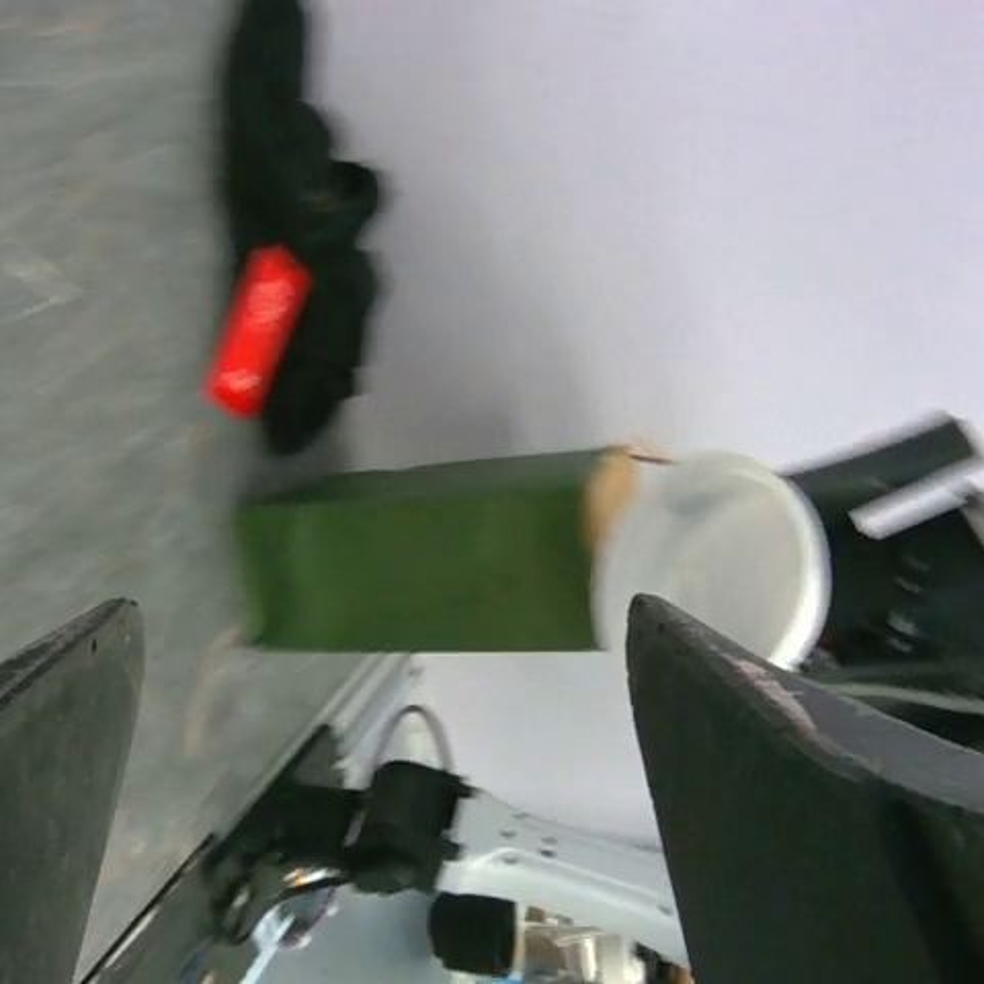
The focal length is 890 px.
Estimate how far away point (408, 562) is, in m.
0.617
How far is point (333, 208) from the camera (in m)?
0.708
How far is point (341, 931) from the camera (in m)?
0.789
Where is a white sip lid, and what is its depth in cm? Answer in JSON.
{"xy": [712, 544], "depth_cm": 35.1}
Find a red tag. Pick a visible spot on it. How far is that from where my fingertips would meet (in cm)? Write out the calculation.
Where the fingertips would meet: at (379, 606), depth ≈ 14.9 cm
Red tag: at (277, 277), depth ≈ 67.2 cm
Ahead = object depth − fingertip depth = 67.2 − 14.9 = 52.3 cm
Right of the fingertips ≈ -8.4 cm
Down from the fingertips ≈ -18.3 cm
Total distance = √(ahead² + right² + down²) = √(52.3² + (-8.4)² + (-18.3)²) = 56.0 cm
